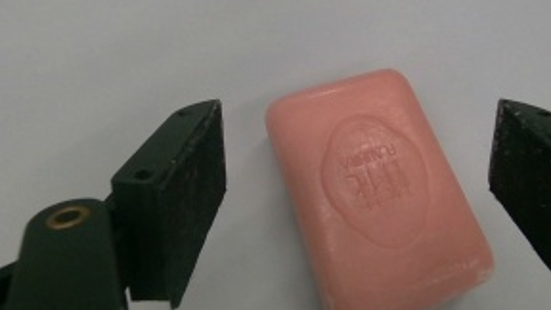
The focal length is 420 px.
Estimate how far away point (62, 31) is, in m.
0.181
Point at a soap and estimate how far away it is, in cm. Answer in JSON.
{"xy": [398, 251], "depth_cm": 12.0}
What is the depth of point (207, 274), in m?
0.141
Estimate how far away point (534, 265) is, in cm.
14.6
